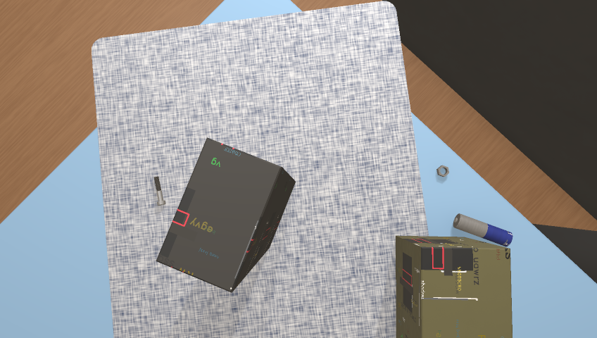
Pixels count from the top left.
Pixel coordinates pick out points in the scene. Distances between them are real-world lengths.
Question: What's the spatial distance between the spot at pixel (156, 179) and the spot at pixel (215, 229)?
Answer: About 8.0 inches

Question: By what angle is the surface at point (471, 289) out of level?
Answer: About 0 degrees

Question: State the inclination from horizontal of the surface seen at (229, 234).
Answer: About 0 degrees

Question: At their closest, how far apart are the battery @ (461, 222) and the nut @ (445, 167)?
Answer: About 1.4 inches

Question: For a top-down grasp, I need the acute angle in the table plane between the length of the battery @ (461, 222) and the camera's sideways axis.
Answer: About 20 degrees

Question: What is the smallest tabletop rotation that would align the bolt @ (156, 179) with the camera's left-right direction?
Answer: About 77 degrees

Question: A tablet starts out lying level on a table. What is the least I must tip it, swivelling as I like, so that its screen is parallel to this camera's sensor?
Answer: About 5 degrees

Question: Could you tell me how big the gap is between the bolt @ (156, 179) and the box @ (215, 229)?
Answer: About 2.6 inches

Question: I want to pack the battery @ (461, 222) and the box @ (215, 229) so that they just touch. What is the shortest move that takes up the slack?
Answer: About 6.0 inches

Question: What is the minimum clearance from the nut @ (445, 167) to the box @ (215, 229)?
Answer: About 5.3 inches

